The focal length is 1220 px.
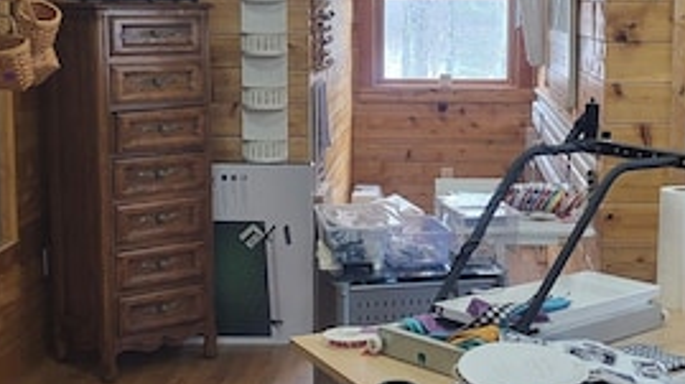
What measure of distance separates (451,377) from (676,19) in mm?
2546

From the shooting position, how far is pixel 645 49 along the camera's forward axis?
14.6 ft

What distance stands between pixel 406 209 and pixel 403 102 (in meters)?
4.75

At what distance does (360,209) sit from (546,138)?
10.7ft

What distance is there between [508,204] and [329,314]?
123 cm

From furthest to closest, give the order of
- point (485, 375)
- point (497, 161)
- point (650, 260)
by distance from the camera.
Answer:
point (497, 161) → point (650, 260) → point (485, 375)

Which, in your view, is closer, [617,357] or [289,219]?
[617,357]

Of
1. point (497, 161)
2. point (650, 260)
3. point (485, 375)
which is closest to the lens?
point (485, 375)

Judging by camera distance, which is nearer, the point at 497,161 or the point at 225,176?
the point at 225,176

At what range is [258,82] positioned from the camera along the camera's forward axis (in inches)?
206

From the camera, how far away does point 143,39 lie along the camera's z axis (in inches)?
187

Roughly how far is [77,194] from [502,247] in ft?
5.47

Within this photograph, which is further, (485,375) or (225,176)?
(225,176)

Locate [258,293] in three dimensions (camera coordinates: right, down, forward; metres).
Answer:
(-0.36, 0.44, 5.31)

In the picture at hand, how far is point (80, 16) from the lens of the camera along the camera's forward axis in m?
4.68

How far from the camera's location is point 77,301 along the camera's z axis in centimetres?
491

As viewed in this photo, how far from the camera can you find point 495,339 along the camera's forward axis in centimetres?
241

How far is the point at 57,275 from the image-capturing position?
501cm

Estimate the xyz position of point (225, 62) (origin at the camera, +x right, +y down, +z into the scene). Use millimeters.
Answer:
(-497, -554, 5233)

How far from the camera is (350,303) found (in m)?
3.56

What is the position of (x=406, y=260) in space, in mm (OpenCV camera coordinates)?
(191, 205, 3627)

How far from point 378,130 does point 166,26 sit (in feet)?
13.1

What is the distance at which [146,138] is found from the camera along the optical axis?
479cm
